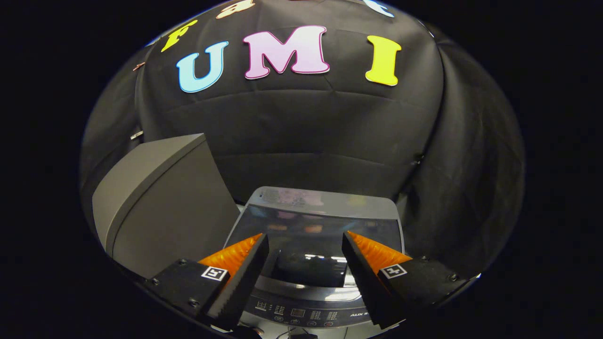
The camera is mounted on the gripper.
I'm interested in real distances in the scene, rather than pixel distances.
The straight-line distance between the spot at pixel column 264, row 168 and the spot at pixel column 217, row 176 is 52.4 centimeters.
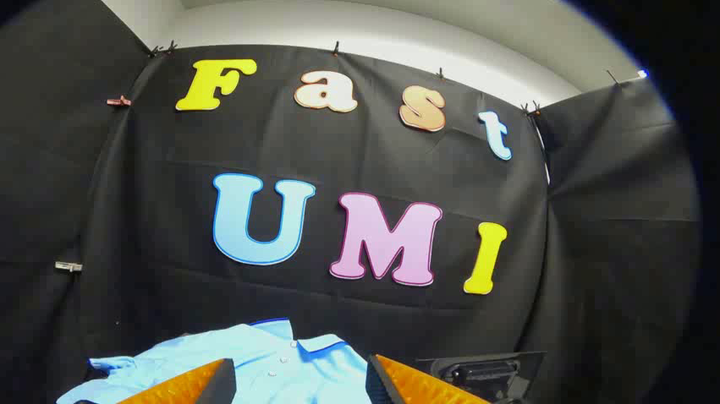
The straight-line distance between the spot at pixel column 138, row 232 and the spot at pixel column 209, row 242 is 25.2 centimeters.
